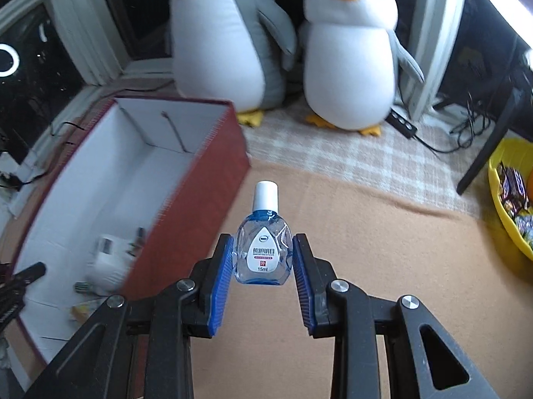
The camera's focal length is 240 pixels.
How wide must the gripper open to fit around the small blue bottle? Answer: 1.2 in.
How far is the small blue bottle from me, looking through this camera? Answer: 4.5 in.
